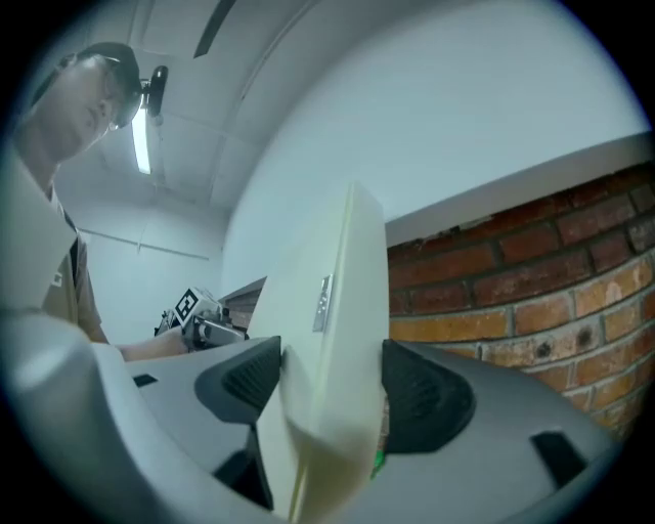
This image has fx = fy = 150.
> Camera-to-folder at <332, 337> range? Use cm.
roughly 7.7 cm
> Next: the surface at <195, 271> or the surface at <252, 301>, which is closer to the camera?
the surface at <252, 301>
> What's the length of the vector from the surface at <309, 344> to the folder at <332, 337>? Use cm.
roughly 1.7 cm
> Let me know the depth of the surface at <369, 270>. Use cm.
roughly 10.8 cm
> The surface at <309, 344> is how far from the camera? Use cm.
roughly 8.4 cm
